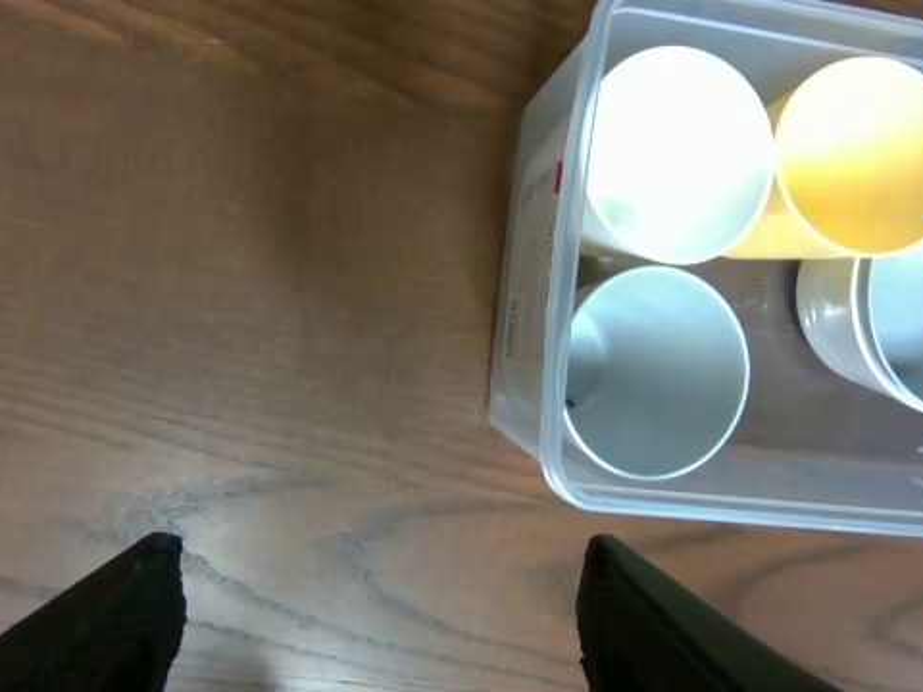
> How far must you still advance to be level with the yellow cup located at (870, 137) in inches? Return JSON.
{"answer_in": 7.5}
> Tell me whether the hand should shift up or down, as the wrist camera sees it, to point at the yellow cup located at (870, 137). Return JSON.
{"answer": "up"}
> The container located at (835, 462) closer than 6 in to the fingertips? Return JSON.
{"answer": false}
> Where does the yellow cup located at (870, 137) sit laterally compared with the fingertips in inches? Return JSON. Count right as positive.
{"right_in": 7.9}
